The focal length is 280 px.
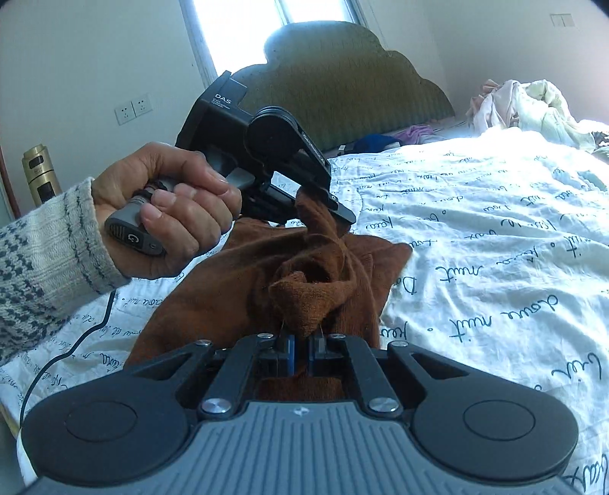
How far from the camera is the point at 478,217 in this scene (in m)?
0.282

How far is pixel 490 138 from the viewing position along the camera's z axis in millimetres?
549

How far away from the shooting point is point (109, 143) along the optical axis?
102.2 centimetres

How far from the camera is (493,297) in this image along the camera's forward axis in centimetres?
18.4

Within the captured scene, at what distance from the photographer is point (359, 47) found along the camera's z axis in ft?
4.526

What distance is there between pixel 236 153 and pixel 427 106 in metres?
2.054

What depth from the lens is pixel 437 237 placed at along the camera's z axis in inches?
11.59

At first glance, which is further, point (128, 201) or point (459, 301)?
point (459, 301)

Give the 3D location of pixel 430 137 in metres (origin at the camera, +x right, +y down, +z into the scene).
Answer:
(0.520, -0.469, 0.984)

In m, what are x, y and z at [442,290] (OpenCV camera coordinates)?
(0.117, 0.029, 0.214)

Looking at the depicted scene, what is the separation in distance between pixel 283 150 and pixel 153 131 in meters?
1.216

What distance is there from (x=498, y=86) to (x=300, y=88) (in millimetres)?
968

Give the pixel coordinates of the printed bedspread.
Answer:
[495, 236]

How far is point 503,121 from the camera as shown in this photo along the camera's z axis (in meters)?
0.677

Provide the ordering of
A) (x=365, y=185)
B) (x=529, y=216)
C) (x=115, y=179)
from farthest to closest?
1. (x=365, y=185)
2. (x=529, y=216)
3. (x=115, y=179)

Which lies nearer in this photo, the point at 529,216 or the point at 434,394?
the point at 434,394

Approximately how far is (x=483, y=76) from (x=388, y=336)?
2279 millimetres

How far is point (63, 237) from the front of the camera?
126 mm
